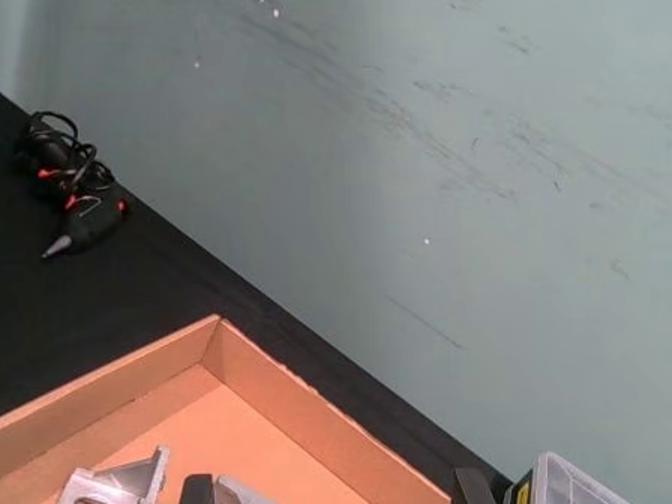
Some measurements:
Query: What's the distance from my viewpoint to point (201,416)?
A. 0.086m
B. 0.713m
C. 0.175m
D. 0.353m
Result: D. 0.353m
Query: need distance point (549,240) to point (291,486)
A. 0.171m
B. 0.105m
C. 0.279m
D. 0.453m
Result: D. 0.453m
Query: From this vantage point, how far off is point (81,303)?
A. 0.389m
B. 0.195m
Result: A. 0.389m
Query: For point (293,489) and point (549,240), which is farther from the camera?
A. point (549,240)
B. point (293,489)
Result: A. point (549,240)
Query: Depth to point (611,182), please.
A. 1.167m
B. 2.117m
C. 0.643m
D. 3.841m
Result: C. 0.643m
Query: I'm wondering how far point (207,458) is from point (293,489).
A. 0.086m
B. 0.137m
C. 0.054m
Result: C. 0.054m
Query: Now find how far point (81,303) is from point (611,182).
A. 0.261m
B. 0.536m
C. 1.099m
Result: B. 0.536m
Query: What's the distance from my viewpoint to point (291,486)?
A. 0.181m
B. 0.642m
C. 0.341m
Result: C. 0.341m
